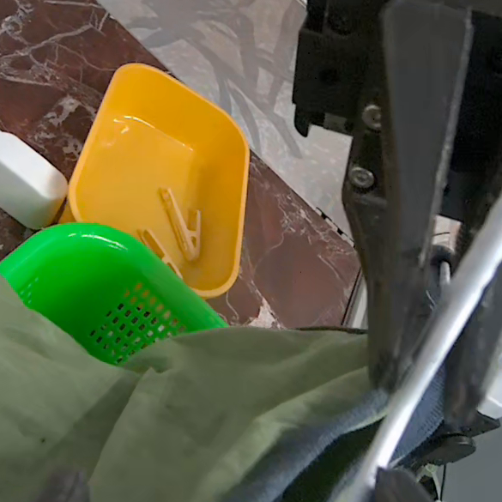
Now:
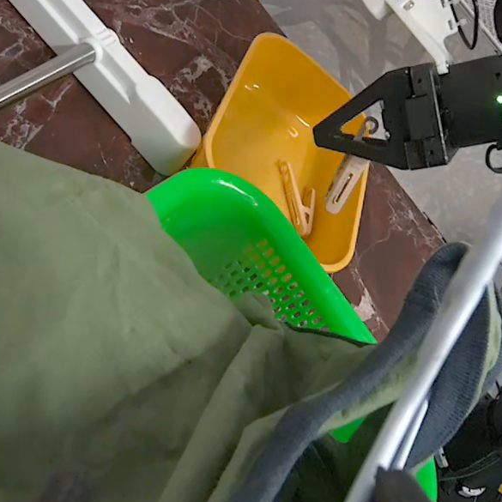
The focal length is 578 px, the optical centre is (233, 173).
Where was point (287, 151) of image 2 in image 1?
[166, 177]
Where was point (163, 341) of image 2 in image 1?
[16, 428]
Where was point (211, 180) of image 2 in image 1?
[74, 235]
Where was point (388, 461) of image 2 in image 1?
on the gripper
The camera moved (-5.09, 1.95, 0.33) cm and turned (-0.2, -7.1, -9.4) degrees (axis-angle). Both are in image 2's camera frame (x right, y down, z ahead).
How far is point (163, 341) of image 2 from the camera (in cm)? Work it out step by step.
Match in image 1: (16, 428)
Lens distortion: small, but non-square pixels can throw off triangulation
Depth by eye ≈ 28.0 cm
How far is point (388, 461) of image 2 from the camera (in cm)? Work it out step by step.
Match in image 1: it moves with the camera, so can't triangulate
Depth by eye ≈ 9.6 cm
